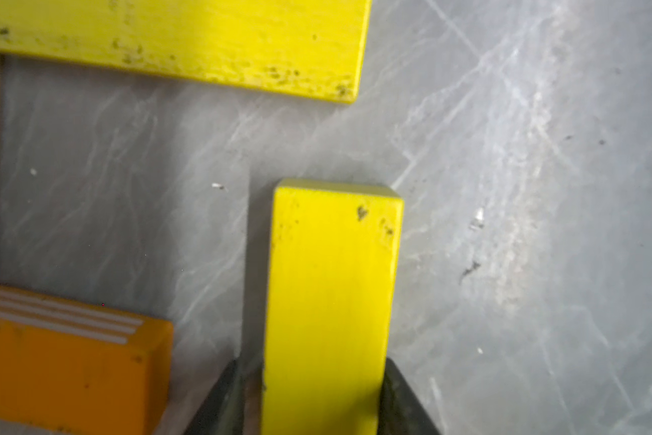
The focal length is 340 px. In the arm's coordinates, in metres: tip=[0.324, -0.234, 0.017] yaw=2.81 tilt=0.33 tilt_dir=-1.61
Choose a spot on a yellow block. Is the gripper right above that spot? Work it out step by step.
Yellow block: at (331, 308)
Going straight down, the gripper lands at: (311, 378)
Offset right in the picture ≈ 0.006 m
Offset up in the picture ≈ 0.026 m
Picture right, in the arm's axes = (cos(yaw), sin(yaw)) = (cos(2.81), sin(2.81)) = (-0.946, 0.326)
Picture up, in the arm's axes = (-sin(yaw), cos(yaw)) = (-0.326, -0.946)
Move = offset right × picture right + offset up × picture up = 0.006 × (-0.946, 0.326) + 0.026 × (-0.326, -0.946) = (-0.014, -0.023) m
New position = tip + move = (0.324, -0.234) + (-0.014, -0.023) = (0.310, -0.257) m
Length of the move = √((-0.014)² + (-0.023)²) = 0.027 m
Lined up (within 0.02 m)? 0.027 ≥ 0.02, so no
